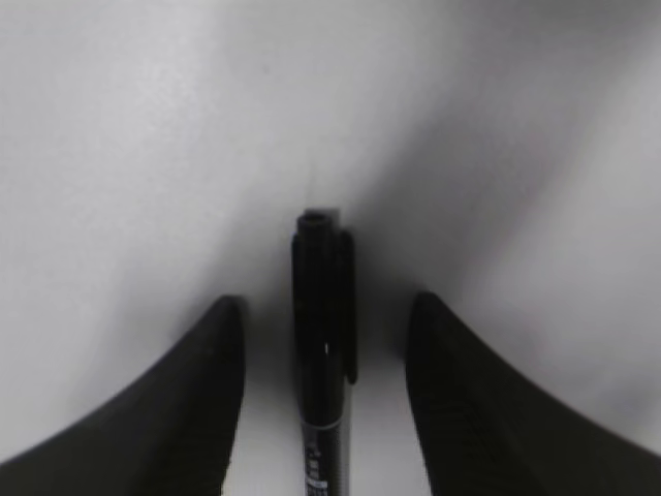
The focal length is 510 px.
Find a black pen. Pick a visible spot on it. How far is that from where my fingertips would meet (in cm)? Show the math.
Where the fingertips would meet: pixel (327, 335), depth ≈ 12.1 cm
Black pen: pixel (322, 248), depth ≈ 10.3 cm
Ahead = object depth - fingertip depth = 10.3 - 12.1 = -1.8 cm
Right of the fingertips ≈ -0.1 cm
Down from the fingertips ≈ -2.2 cm
Straight-line distance = √(ahead² + right² + down²) = √((-1.8)² + (-0.1)² + (-2.2)²) = 2.8 cm
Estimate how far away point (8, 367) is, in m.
0.120
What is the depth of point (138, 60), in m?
0.095
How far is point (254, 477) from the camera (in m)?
0.133
